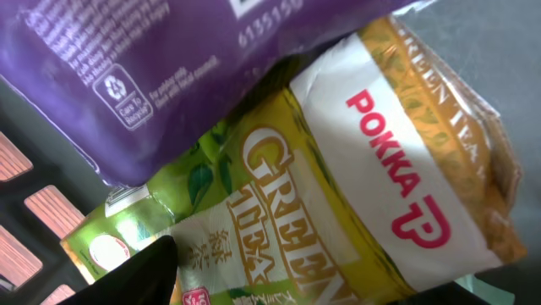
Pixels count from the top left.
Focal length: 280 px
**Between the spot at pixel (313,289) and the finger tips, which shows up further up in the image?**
the finger tips

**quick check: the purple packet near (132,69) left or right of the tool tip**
left

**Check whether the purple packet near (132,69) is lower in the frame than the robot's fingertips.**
no

